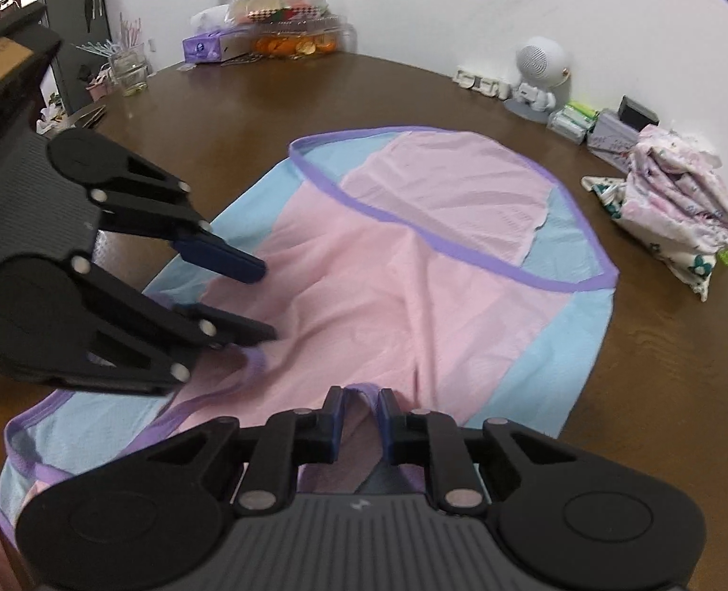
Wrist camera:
Along the optical axis, pixel (159, 248) lies beyond pixel (456, 353) by two inches.
Pixel (144, 91) lies at roughly twenty-two inches from the camera.
The depth of pixel (460, 457) is three inches.
Along the camera's viewing axis, pixel (313, 331) is eight inches out.
For pixel (294, 118) versus pixel (375, 386), the deeper object is pixel (294, 118).
